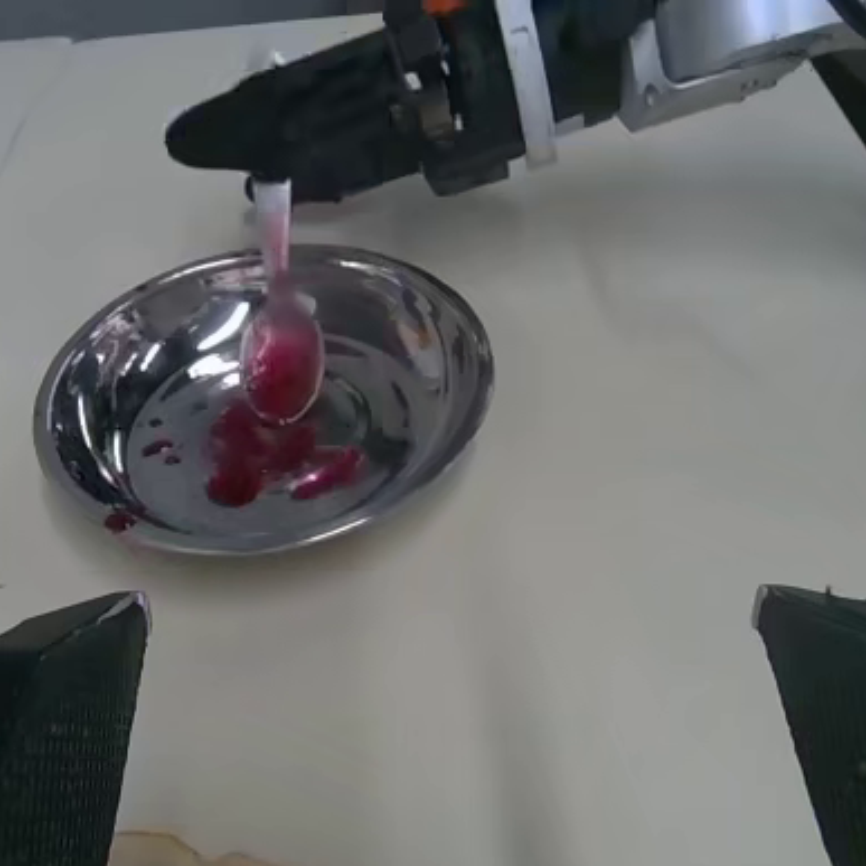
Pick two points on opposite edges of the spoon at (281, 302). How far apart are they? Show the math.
True span ≈ 8.0 cm
Edges: (281, 182), (281, 424)
Apparent span = 424 - 182 = 242 px
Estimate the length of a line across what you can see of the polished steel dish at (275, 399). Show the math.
True span ≈ 13.7 cm
Edges: (35, 426), (491, 376)
Apparent span = √((491 - 35)² + (426 - 376)²) = 459 px
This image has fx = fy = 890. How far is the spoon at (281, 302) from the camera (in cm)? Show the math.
Distance from the camera = focal length · true span / apparent span = 890 · 8.0 / 242 = 29.4 cm
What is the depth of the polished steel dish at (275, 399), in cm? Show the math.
Distance from the camera = focal length · true span / apparent span = 890 · 13.7 / 459 = 26.6 cm
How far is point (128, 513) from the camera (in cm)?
24.1
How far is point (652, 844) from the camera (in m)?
0.191
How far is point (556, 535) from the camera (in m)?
0.249
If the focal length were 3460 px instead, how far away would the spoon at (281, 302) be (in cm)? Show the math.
Distance from the camera = focal length · true span / apparent span = 3460 · 8.0 / 242 = 114.4 cm
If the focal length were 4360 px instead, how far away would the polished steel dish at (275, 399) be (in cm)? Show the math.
Distance from the camera = focal length · true span / apparent span = 4360 · 13.7 / 459 = 130.1 cm
